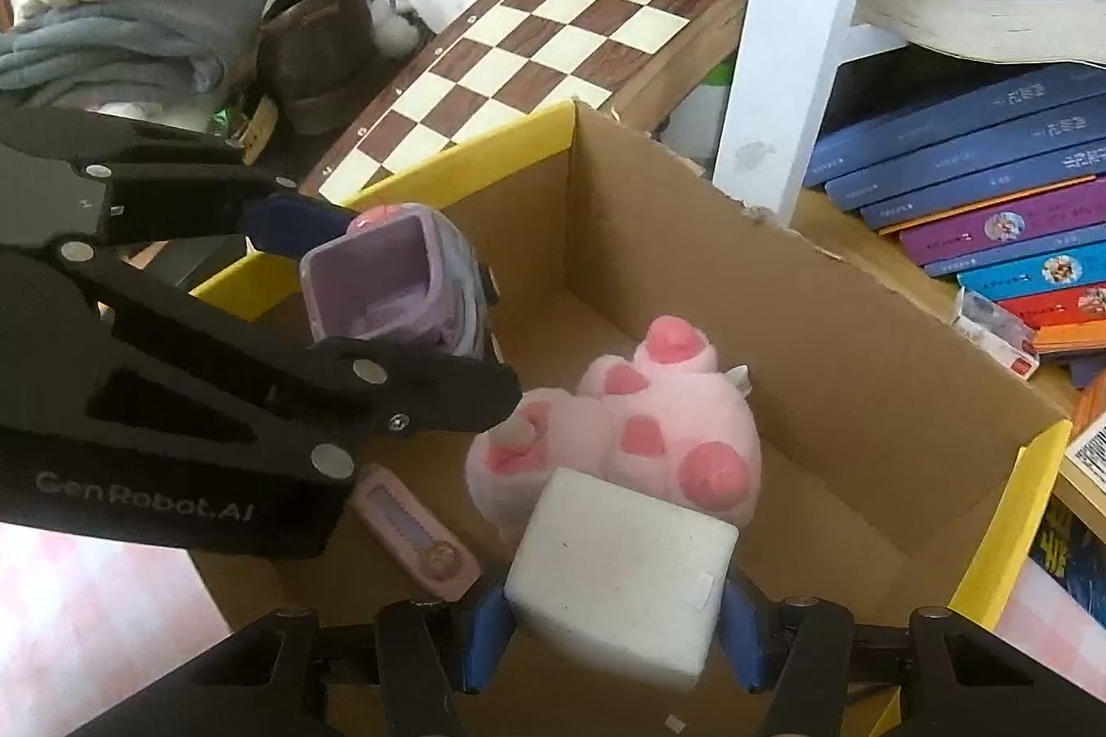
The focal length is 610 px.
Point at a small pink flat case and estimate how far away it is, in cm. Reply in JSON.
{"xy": [416, 531], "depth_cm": 22.7}
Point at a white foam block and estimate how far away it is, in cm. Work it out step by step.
Location: (623, 572)
Opposite edges: (518, 547), (717, 614)
Apparent size = √((717 − 518)² + (614 − 547)²) = 210 px
Actual size ≈ 4.5 cm
Distance = focal length × actual size / apparent size = 610 × 4.5 / 210 = 13.1 cm
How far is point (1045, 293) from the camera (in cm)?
25.8
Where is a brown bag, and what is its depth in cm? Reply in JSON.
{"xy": [323, 51], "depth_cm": 28.0}
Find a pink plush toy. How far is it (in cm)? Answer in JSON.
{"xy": [631, 424], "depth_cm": 20.0}
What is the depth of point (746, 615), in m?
0.103
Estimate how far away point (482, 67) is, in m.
0.283
